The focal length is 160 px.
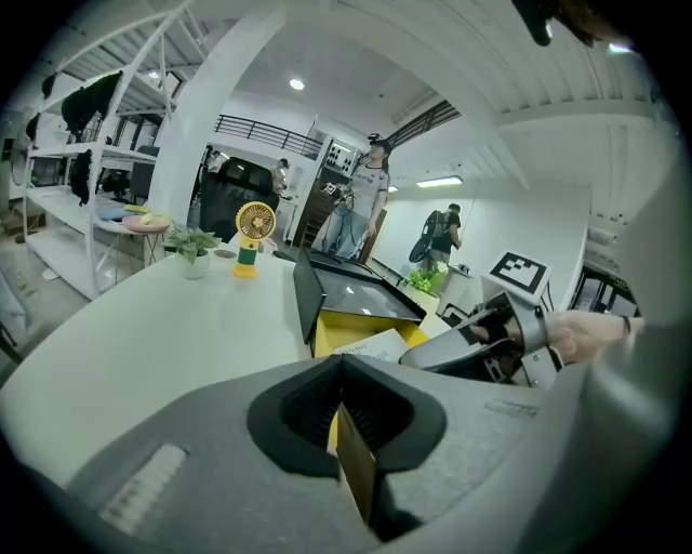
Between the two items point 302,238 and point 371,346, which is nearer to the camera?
point 371,346

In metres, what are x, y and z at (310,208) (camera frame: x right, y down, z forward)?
(-0.600, -1.236, 2.846)

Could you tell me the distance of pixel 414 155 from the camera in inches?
107.86

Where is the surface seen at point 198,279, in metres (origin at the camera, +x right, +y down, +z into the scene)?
(-0.256, 0.008, 0.232)

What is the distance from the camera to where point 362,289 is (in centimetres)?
31.2

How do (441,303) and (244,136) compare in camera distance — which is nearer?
(441,303)

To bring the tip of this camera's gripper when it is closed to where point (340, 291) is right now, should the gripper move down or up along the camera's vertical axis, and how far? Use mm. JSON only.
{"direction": "up", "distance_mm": 27}

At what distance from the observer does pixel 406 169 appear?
11.282 ft

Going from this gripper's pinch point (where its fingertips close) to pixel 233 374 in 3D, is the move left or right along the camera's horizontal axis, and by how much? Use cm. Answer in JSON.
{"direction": "left", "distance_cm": 11.8}

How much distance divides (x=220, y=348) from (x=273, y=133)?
7.957m

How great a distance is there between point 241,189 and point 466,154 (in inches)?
126.24

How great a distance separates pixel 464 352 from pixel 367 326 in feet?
0.561

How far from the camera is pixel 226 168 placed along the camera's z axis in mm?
748

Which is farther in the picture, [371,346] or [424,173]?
[424,173]

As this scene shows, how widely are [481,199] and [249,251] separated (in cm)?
363.0

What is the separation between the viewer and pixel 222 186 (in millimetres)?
777

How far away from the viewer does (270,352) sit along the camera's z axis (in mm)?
179

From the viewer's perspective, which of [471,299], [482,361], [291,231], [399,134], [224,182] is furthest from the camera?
[399,134]

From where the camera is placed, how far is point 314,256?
0.358 meters

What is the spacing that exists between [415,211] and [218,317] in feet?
15.276

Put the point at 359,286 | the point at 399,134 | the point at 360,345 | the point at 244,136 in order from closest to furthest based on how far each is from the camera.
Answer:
the point at 360,345 < the point at 359,286 < the point at 399,134 < the point at 244,136

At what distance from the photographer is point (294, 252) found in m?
2.608

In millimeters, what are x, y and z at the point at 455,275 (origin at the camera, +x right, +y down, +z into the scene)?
(1747, 0, 2250)

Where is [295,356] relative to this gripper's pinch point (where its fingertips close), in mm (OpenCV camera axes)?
(-68, 49, 79)

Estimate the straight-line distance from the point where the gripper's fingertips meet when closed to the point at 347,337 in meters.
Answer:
0.143

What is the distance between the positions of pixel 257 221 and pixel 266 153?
7403 millimetres

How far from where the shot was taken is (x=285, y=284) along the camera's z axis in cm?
36.1
